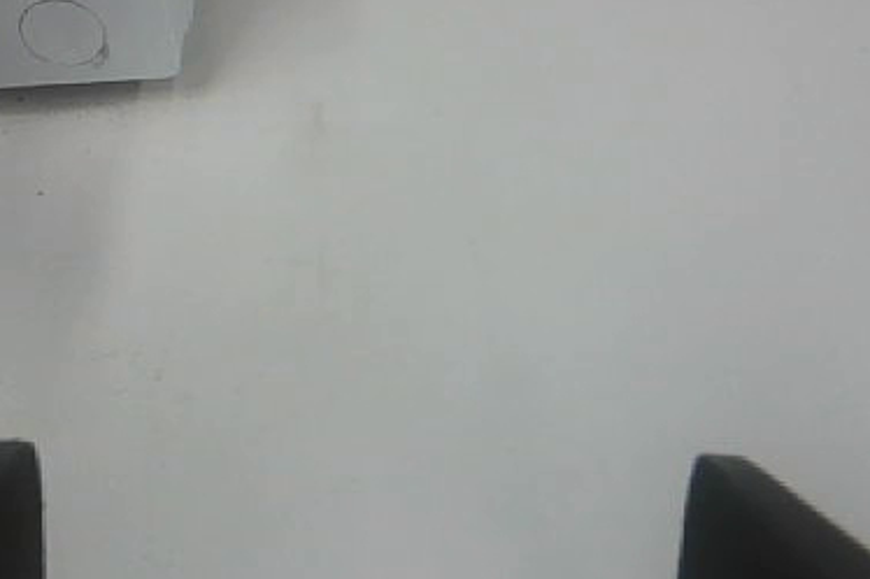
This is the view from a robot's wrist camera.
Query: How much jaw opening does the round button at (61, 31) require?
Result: 3.5 cm
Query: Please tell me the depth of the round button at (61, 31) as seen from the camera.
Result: 49.6 cm
